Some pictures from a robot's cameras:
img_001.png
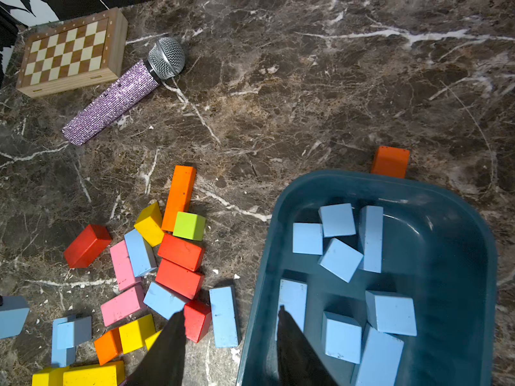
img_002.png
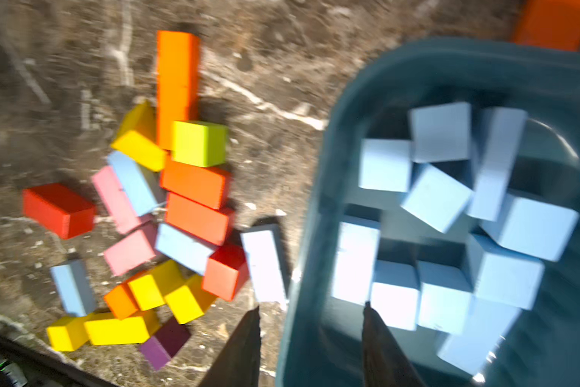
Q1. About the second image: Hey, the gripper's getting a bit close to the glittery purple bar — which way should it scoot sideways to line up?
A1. Left

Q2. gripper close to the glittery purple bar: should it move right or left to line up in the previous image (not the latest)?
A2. Left

